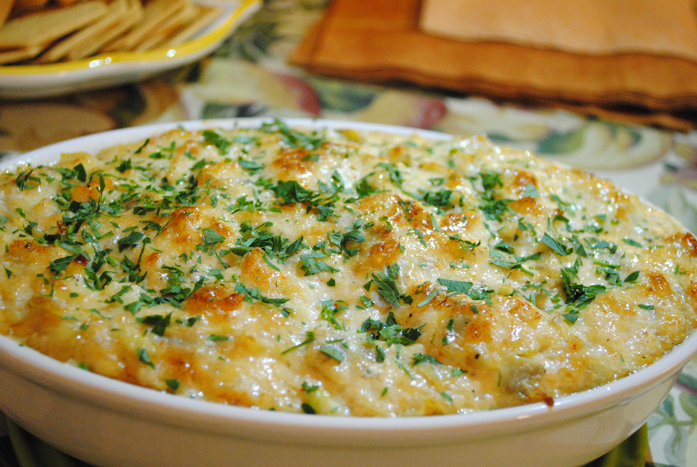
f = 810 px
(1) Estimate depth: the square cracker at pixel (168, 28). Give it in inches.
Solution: 17.8
